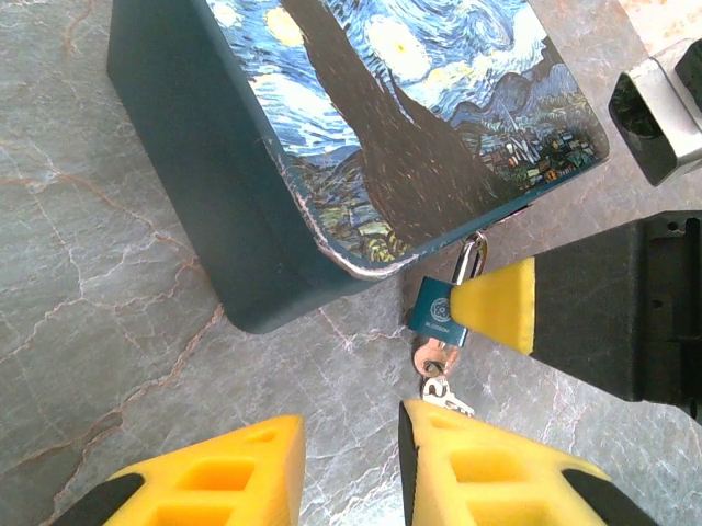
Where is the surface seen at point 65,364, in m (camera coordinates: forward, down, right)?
(0.123, 0.029, -0.081)

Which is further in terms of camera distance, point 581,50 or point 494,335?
point 581,50

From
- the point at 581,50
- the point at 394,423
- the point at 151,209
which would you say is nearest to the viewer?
the point at 151,209

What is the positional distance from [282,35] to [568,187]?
28.1 cm

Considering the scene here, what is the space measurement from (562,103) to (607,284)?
0.270 ft

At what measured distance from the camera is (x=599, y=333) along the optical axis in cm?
13.8

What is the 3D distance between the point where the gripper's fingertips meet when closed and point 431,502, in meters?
0.035

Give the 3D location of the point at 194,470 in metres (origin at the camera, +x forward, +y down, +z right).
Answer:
(0.070, 0.034, -0.025)

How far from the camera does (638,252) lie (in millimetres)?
137

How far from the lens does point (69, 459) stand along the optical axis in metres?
0.117

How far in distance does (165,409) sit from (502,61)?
17.0 cm

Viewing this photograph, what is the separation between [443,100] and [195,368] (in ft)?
0.384

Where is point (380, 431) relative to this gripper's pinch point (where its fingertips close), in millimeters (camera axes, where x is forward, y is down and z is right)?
(75, 31, 12)

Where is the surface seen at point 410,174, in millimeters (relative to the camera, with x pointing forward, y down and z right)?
(113, -23, 17)

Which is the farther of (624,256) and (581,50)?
(581,50)

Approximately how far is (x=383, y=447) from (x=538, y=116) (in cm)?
13.9

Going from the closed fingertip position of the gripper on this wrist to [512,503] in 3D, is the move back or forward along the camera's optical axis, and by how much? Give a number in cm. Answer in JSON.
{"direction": "back", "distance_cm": 3.6}

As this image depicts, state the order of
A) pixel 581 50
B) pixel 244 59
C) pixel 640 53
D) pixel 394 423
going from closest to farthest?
1. pixel 244 59
2. pixel 394 423
3. pixel 581 50
4. pixel 640 53

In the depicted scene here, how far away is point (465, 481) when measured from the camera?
7.2 centimetres

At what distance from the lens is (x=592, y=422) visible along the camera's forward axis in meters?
0.239

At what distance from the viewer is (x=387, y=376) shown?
0.179 meters

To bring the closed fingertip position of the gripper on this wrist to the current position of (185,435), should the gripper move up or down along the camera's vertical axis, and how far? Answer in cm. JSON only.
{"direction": "down", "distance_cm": 1.9}

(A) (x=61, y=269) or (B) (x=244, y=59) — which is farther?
(A) (x=61, y=269)

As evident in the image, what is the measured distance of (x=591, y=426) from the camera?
0.237m

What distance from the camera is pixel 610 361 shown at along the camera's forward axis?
0.136 m

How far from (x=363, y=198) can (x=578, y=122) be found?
129 mm

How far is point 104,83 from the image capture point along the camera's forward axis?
0.159 meters
